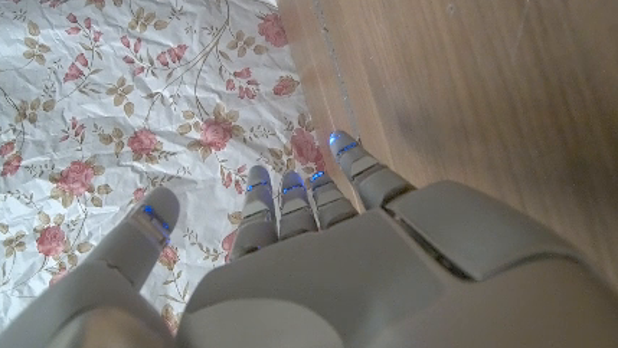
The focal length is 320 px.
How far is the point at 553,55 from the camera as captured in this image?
10.0cm

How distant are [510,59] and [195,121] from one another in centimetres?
50.3

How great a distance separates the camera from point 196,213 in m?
0.53

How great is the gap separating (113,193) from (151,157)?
8.1 centimetres

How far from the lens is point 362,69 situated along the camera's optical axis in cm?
25.2

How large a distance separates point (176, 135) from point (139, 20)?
8.07 inches

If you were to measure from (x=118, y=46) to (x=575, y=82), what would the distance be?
63.0cm

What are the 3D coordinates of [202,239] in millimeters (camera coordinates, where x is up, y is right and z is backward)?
(-98, -177, -520)

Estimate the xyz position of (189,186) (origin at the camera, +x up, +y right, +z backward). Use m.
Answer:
(-0.019, -0.204, -0.529)

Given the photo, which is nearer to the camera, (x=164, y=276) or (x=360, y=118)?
(x=360, y=118)

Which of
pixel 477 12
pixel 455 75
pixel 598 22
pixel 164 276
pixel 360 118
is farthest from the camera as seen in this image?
pixel 164 276

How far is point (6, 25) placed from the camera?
0.52m

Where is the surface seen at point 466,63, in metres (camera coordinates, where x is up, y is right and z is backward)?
(0.042, 0.063, -0.137)

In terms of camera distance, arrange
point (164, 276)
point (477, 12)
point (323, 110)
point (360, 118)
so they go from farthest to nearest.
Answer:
point (164, 276)
point (323, 110)
point (360, 118)
point (477, 12)

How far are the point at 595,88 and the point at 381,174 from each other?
6.0 centimetres

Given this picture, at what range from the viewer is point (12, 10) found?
0.52m

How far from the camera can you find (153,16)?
0.54 m

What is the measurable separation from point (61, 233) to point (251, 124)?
1.161 feet

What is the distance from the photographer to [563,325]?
0.161 ft

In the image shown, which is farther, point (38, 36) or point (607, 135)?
point (38, 36)

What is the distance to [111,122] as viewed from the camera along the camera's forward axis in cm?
52.8

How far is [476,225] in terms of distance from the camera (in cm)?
6.7

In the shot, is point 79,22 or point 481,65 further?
point 79,22
